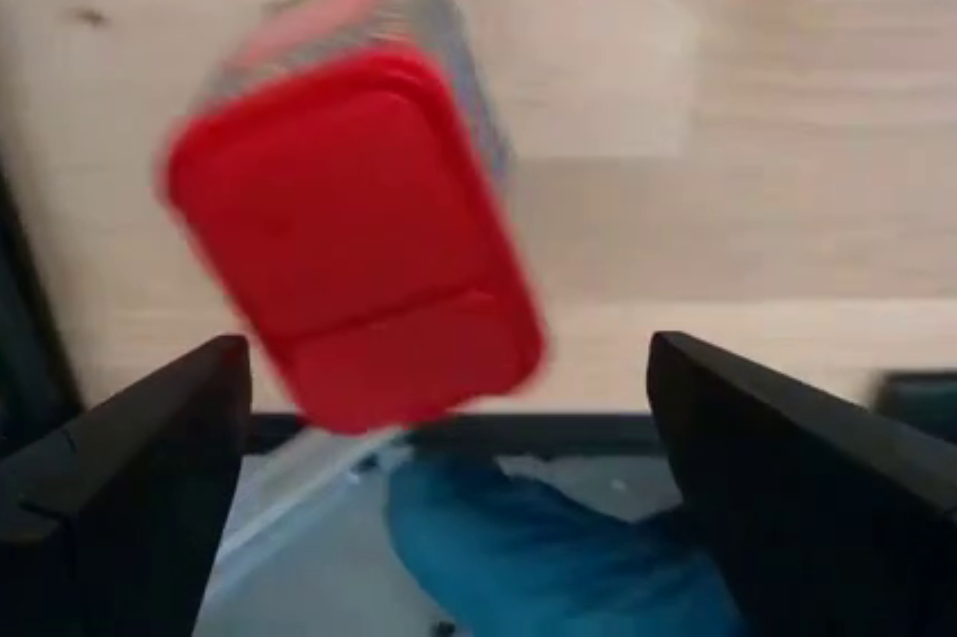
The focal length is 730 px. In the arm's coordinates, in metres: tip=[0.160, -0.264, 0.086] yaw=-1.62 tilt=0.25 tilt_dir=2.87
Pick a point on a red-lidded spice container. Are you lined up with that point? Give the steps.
Red-lidded spice container: at (354, 232)
Going straight down, the gripper lands at: (439, 309)
Offset right in the picture ~ -0.014 m
Offset up in the picture ~ 0.015 m
Picture right, in the arm's axes = (cos(yaw), sin(yaw)) = (cos(-1.62), sin(-1.62)) = (-0.049, -0.999)
Picture up, in the arm's axes = (-sin(yaw), cos(yaw)) = (0.999, -0.049)
Move = offset right * picture right + offset up * picture up = -0.014 * (-0.049, -0.999) + 0.015 * (0.999, -0.049) = (0.016, 0.013) m
Goal = tip + move = (0.160, -0.264) + (0.016, 0.013) = (0.176, -0.251) m
Length of the move = sqrt(0.016**2 + 0.013**2) = 0.021 m
Lined up (within 0.02 m)? 0.021 >= 0.02, so no
